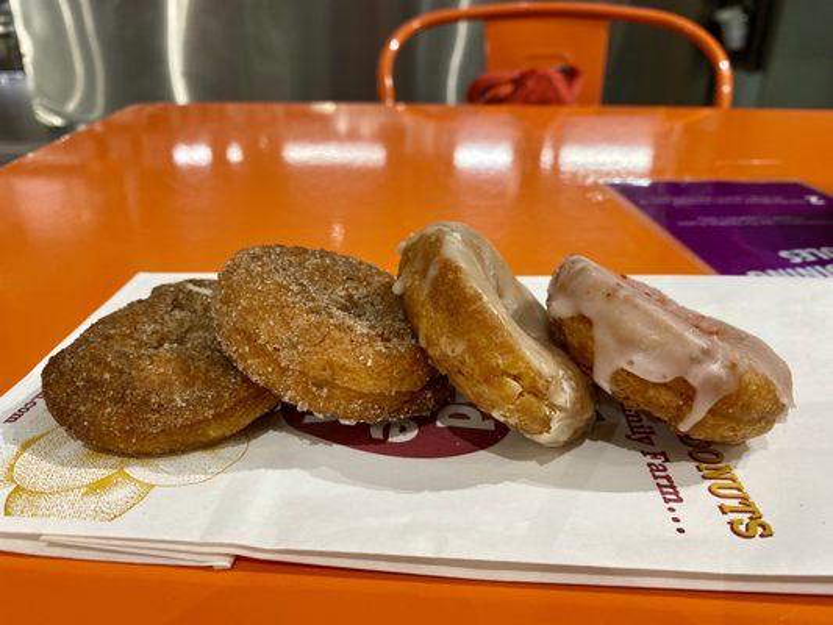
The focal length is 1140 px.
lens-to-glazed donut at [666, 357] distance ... 31.1 cm
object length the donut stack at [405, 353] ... 20.6 cm
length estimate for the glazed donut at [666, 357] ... 7.2 cm
